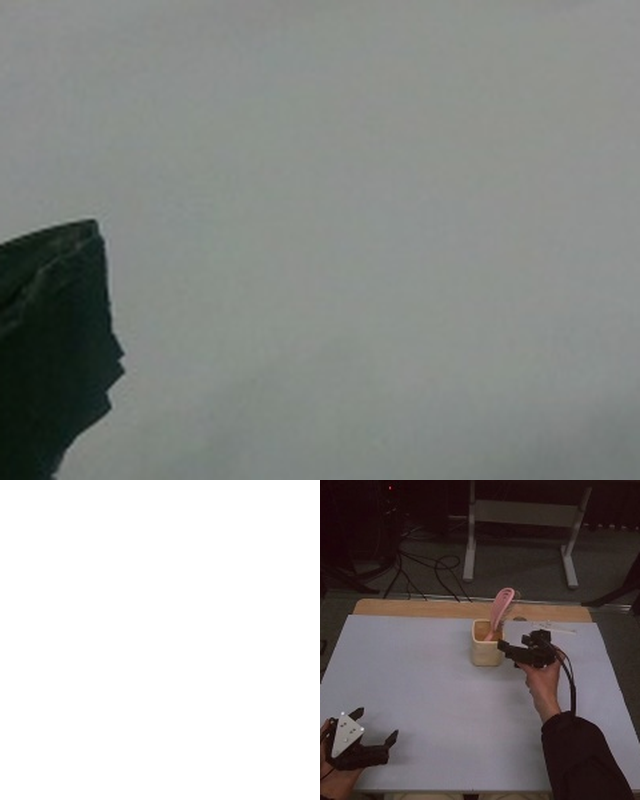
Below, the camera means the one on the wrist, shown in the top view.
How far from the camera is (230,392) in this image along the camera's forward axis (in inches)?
6.60

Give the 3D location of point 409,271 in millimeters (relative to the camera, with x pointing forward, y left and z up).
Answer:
(187, -24, -9)

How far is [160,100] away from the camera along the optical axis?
0.265 m

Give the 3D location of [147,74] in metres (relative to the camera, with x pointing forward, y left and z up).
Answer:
(0.279, 0.067, 0.066)

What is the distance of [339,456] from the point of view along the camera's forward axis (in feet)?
0.497

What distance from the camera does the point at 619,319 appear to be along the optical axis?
165 mm

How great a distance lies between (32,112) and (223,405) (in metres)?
0.161

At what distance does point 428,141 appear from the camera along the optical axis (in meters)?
0.226

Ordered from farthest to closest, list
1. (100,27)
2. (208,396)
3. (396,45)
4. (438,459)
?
(100,27), (396,45), (208,396), (438,459)

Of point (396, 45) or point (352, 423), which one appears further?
point (396, 45)

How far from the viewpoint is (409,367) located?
0.165 m

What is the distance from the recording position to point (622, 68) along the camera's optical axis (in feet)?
0.790

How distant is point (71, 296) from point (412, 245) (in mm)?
123

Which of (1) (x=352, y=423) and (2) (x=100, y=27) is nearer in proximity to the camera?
(1) (x=352, y=423)

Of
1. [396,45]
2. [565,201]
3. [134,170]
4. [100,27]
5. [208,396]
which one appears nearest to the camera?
[208,396]

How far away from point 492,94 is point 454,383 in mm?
120

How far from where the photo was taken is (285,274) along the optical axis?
19.2 centimetres

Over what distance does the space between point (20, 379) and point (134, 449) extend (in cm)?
9.3

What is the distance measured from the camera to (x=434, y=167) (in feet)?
0.708

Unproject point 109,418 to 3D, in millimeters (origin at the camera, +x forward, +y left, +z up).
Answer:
(167, 49, -42)

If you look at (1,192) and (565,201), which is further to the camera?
(1,192)

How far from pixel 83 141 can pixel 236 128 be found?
0.055m

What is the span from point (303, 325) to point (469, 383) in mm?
45
